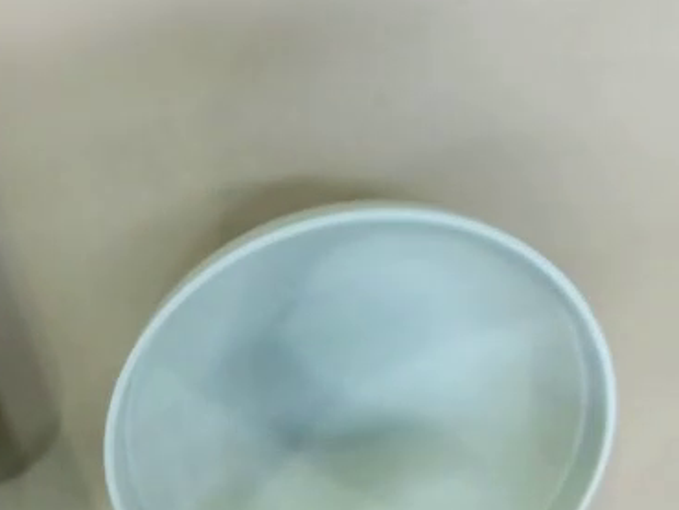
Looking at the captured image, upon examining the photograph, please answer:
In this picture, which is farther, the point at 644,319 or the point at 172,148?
the point at 644,319

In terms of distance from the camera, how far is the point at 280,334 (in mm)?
171

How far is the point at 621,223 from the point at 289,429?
0.117m

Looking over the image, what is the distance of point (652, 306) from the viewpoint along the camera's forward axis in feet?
0.681

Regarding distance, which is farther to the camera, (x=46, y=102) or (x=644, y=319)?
(x=644, y=319)

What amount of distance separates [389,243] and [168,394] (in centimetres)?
6.7

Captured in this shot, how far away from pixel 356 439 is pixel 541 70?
0.379ft

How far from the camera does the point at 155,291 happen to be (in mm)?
162

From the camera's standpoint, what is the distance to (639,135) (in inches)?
7.25

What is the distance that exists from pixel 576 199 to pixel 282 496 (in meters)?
0.122

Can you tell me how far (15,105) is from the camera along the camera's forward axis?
139mm

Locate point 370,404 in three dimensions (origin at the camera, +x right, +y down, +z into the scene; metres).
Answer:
(0.009, 0.042, 0.187)

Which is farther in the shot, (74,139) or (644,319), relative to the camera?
(644,319)

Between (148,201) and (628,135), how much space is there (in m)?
0.136

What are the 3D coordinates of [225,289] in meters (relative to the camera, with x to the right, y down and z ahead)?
(-0.027, 0.008, 0.159)

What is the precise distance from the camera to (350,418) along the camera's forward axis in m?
0.187

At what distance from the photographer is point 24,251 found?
0.492 ft

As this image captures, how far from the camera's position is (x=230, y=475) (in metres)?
0.179

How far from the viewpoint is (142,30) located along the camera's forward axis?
14.1 cm

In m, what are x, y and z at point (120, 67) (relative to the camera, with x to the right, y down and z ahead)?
(-0.049, -0.044, 0.143)

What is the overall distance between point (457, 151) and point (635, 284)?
3.16 inches
